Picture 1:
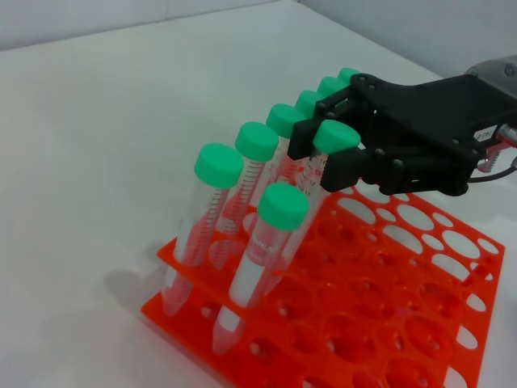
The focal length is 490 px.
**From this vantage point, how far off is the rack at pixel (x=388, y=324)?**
About 28.0 cm.

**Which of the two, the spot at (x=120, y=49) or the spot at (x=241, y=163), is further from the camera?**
The spot at (x=120, y=49).

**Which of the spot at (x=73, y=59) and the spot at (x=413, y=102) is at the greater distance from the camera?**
The spot at (x=73, y=59).

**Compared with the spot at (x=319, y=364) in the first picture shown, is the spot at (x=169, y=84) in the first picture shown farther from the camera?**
Yes.

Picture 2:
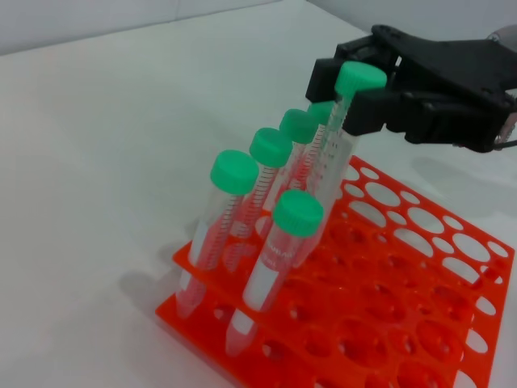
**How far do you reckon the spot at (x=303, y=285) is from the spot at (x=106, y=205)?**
About 15.0 cm.

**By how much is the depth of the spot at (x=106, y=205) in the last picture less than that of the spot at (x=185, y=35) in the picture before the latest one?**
28.0 cm.

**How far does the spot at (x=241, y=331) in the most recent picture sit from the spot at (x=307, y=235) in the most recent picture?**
About 7.3 cm.

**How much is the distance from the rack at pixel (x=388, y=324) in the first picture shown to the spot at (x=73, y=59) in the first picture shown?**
About 38.2 cm.

